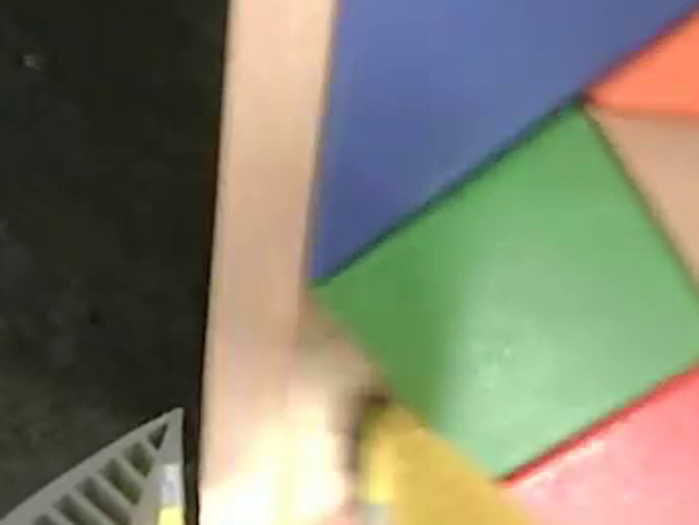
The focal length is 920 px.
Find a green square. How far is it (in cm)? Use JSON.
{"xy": [531, 305], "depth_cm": 10.7}
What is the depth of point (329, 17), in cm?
9.5
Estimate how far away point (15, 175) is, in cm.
10.4
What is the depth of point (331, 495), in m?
0.126
